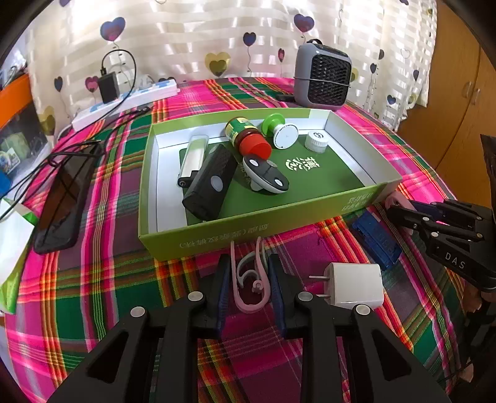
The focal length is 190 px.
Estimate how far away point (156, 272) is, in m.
0.12
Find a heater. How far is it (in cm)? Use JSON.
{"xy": [322, 77], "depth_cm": 25.5}
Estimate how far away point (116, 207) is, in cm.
14.8
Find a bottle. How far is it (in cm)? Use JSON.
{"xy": [246, 136], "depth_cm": 17.2}
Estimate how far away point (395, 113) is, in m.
0.61
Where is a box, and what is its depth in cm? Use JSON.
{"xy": [217, 239], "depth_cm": 12.0}
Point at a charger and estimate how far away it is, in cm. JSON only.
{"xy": [353, 285], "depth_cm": 10.1}
